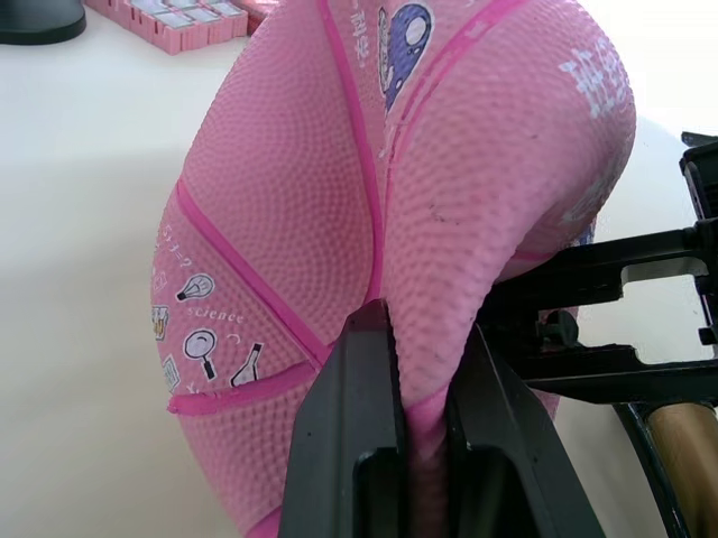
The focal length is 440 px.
The estimated depth of the surface at x=513, y=63 from the camera is 0.068 m.
Relative to the camera, the surface at x=472, y=84 sits at a depth of 0.068 m.
The surface at x=491, y=219 has a depth from the camera of 0.062 m.
Measured point to point, the surface at x=459, y=173 and the surface at x=491, y=219 are 0.009 m apart.
